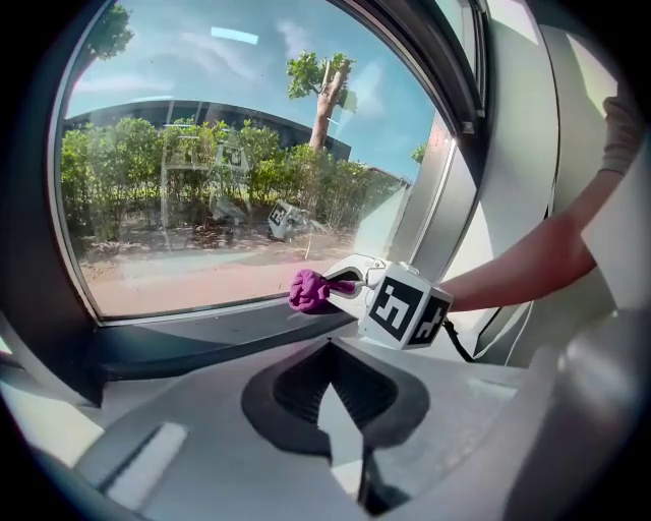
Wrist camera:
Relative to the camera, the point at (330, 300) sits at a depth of 27.4 centimeters.
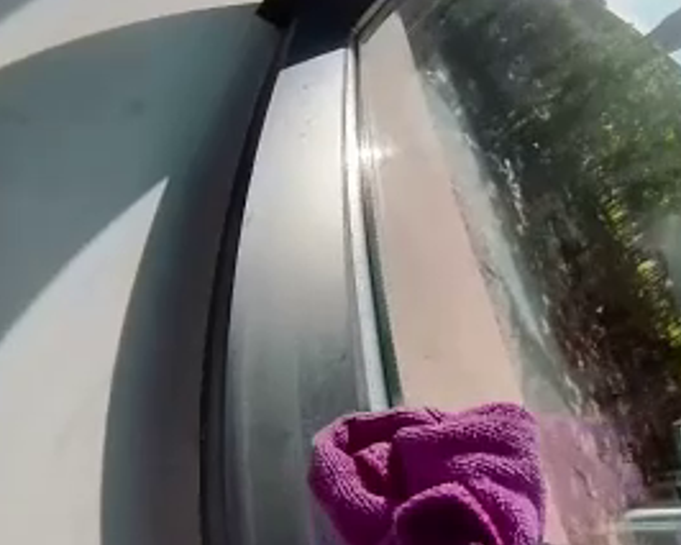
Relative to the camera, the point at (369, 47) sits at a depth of 54.3 centimeters.
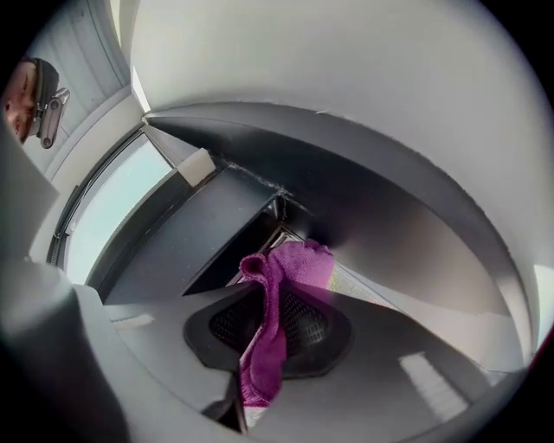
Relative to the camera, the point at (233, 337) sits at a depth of 6.8 centimeters.
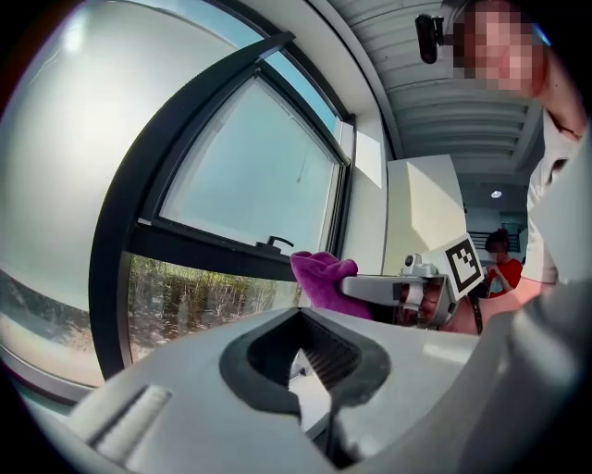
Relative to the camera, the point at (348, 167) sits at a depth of 108.1 centimeters.
